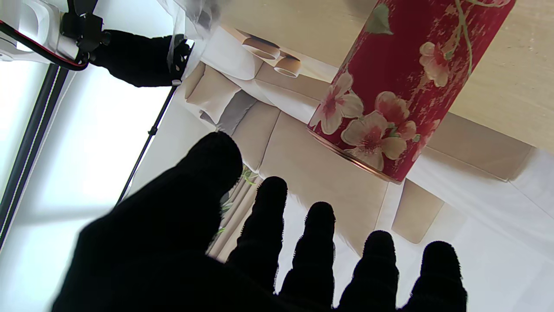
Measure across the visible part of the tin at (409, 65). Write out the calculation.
Actual span: about 9.2 cm
Endpoints: (359, 34), (457, 96)
Span in pixels = sqrt((457 - 359)^2 + (96 - 34)^2) = 116 px
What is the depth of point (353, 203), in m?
0.595
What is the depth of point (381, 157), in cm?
18.1
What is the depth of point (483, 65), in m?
0.267
